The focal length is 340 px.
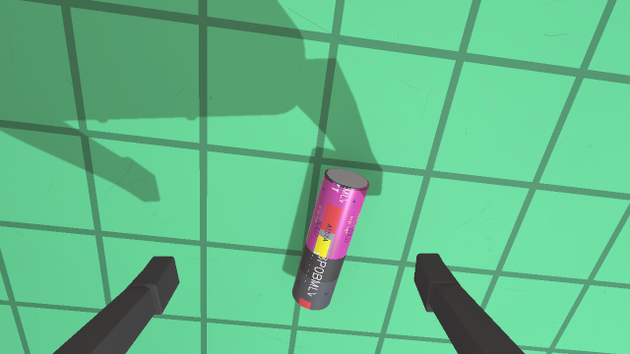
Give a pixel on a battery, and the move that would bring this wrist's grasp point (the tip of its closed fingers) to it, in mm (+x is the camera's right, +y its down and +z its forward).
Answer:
(329, 237), offset (14, -10, 16)

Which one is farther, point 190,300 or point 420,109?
point 190,300

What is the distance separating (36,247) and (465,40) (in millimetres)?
232

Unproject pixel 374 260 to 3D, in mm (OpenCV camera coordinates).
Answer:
(32, 45, 182)

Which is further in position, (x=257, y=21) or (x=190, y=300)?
(x=190, y=300)

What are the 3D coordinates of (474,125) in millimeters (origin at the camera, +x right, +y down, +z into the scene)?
(73, -24, 153)

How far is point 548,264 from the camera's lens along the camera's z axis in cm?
18.4

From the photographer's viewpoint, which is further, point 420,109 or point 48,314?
point 48,314

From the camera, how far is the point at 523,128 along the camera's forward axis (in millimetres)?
154

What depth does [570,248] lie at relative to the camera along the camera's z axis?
18.0 cm

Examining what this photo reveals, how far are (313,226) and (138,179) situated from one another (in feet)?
0.288

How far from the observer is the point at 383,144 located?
15.6cm

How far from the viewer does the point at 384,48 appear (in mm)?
140

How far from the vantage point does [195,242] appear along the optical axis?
0.176 m

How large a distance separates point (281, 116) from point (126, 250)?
0.111 m

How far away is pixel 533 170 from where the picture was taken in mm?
162

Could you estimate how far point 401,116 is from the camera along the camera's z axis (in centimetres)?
15.1

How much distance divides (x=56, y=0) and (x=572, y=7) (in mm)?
205
